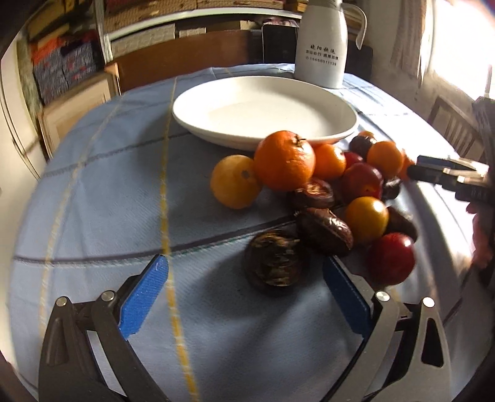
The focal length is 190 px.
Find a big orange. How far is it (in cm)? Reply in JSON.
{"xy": [284, 158], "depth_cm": 11.7}
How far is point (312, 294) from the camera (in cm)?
11.0
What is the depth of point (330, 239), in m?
0.10
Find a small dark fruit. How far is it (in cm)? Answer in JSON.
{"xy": [324, 232], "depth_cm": 9.9}
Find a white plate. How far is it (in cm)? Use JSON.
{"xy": [232, 112], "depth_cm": 25.6}
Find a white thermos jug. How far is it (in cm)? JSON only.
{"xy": [315, 70], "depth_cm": 36.5}
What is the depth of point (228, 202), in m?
0.14
